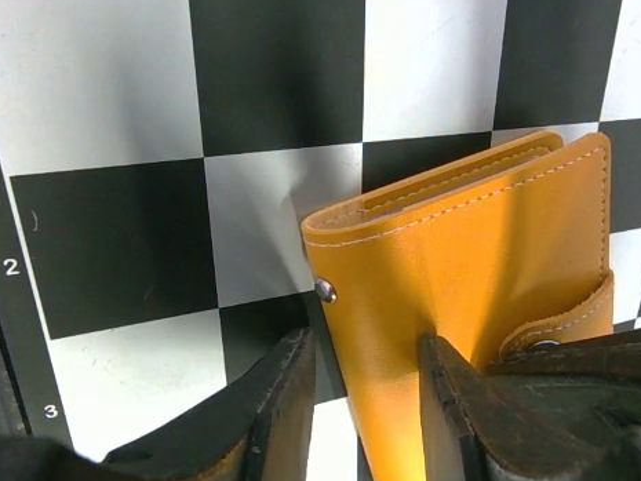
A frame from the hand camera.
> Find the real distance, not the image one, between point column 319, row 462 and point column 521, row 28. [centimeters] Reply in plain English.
As the crow flies, point column 319, row 462 to point column 521, row 28 is 12.7cm.
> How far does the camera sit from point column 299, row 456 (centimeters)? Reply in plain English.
From the viewpoint of this photo, point column 299, row 456 is 11.4cm away.
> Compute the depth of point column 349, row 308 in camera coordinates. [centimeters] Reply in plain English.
Seen from the camera, point column 349, row 308 lies at a depth of 13.7cm.
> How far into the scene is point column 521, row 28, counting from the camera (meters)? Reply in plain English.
Seen from the camera, point column 521, row 28 lies at a depth of 0.139m.
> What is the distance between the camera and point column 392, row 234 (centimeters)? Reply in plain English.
Point column 392, row 234 lies at roughly 12.9cm from the camera.
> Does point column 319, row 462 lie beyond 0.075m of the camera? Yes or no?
yes
